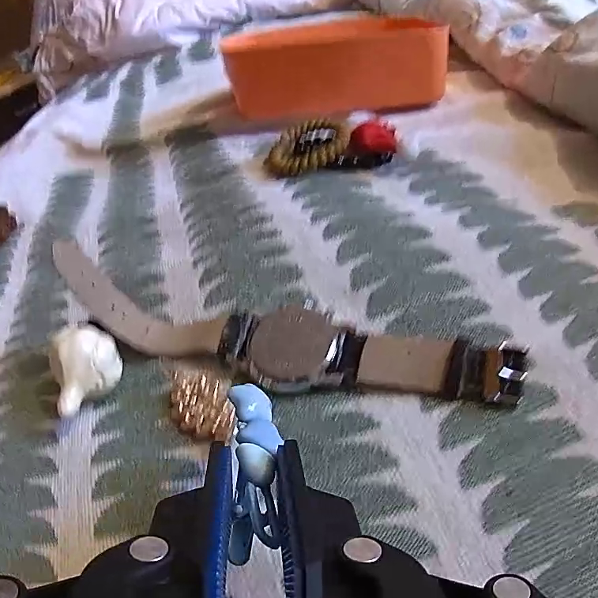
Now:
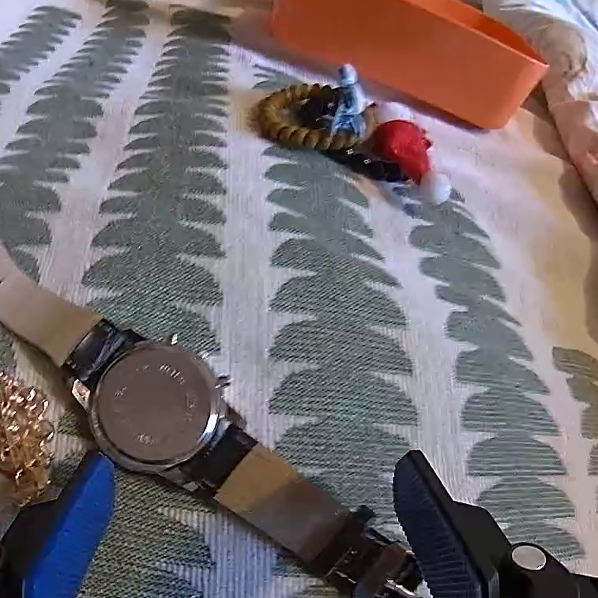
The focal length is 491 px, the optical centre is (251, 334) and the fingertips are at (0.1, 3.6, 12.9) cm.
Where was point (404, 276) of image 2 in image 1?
[416, 210]
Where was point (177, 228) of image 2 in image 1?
[252, 250]
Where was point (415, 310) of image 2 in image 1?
[433, 223]
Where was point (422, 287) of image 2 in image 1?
[432, 211]
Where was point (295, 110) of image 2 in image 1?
[291, 152]
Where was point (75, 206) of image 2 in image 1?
[174, 273]
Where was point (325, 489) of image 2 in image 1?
[426, 340]
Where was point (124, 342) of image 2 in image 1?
[253, 319]
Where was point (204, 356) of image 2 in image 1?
[308, 307]
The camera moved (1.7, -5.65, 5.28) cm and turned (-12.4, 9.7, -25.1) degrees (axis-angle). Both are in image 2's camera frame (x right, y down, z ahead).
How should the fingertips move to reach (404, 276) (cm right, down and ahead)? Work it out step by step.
In image 1: (416, 210)
Lens distortion: significant, but it mostly cancels in the depth
Without the rotation = (416, 210) rotated by (12.4, -9.7, 25.1) degrees = (397, 170)
Shift in y = 170 - 276 = -106 px
Pixels from centre = 170 - 334 = -164 px
Depth = (focal length * move down - pixels from centre * move ahead) / shift = (491 * (-5.65) - (-164) * 5.28) / (-106) = (-2774.15 - (-865.92)) / (-106) = -1908.23 / (-106) = 18.0 cm
Right of the camera ≈ 5.8 cm
Down from the camera ≈ -2.2 cm
Offset = (right, down, depth) - fingertips = (5.8, -2.2, 18.0) - (0.1, 3.6, 12.9) = (5.7, -5.8, 5.1) cm
Would the fingertips close on that exact spot? no
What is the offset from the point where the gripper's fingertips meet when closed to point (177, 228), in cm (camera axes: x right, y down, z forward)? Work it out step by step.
In image 1: (252, 250)
Lens distortion: small
Without the rotation = (252, 250) rotated by (12.4, -9.7, 25.1) degrees = (231, 127)
Shift in y = 127 - 228 = -101 px
Pixels from centre = 127 - 334 = -207 px
Depth = (focal length * move down - pixels from centre * move ahead) / shift = (491 * (-5.65) - (-207) * 5.28) / (-101) = (-2774.15 - (-1092.96)) / (-101) = -1681.19 / (-101) = 16.6 cm
Right of the camera ≈ -2.6 cm
Down from the camera ≈ -3.7 cm
Offset = (right, down, depth) - fingertips = (-2.6, -3.7, 16.6) - (0.1, 3.6, 12.9) = (-2.7, -7.3, 3.7) cm
Would the fingertips close on that exact spot? no
